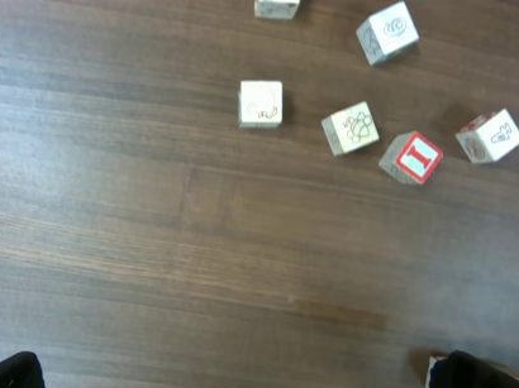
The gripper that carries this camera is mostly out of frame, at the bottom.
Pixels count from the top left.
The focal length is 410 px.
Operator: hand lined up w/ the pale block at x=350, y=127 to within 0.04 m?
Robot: No
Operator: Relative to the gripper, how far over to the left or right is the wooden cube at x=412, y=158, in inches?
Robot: 5.0 in right
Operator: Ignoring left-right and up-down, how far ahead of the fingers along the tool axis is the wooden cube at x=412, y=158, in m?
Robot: 0.236 m
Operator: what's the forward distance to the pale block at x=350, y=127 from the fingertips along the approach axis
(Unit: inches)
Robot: 9.5 in
